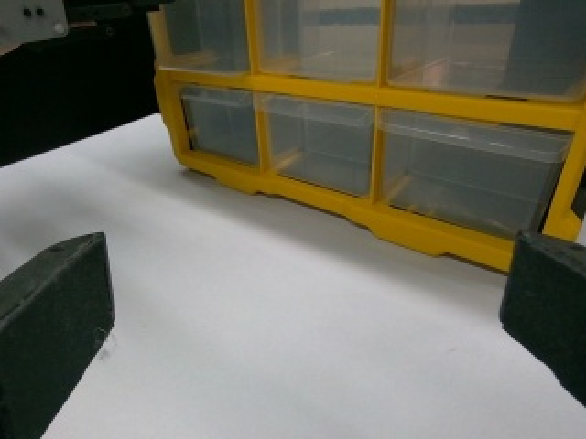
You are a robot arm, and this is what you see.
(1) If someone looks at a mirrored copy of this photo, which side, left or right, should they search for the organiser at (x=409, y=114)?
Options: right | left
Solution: left
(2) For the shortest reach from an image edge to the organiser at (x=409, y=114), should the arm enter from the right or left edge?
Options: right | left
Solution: right
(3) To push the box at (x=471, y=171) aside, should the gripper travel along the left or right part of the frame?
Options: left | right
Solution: right
